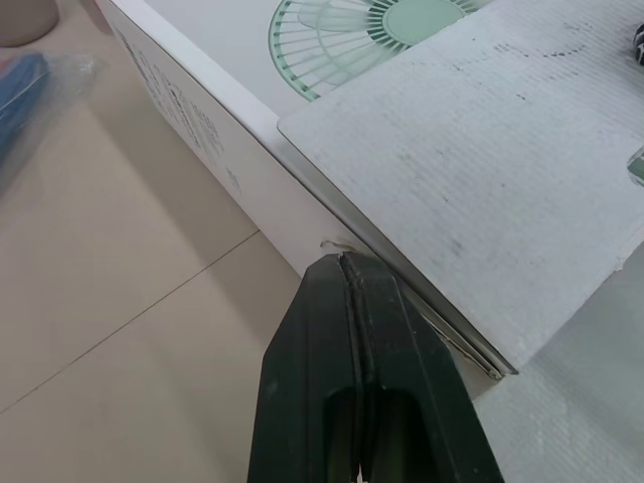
<question>Distance of the surface at 543,323 relative to the surface at 293,130, in centimetres? A rough figure will do. Say it as you would aloud.</question>
<answer>seven centimetres</answer>
<question>Estimate the true distance between the surface at 101,298 and the surface at 435,234. Use centimetres. A rough figure will do. Say it as you would aloud.</question>
<answer>nineteen centimetres</answer>
<question>Find the distance between the surface at 24,418 and the camera. Use centimetres. A rough figure will do. Say it as you would aloud.</question>
<answer>eighteen centimetres</answer>
<question>From where the camera sits, does the surface at 575,203 lie nearer than the surface at 101,298?</question>
<answer>yes</answer>
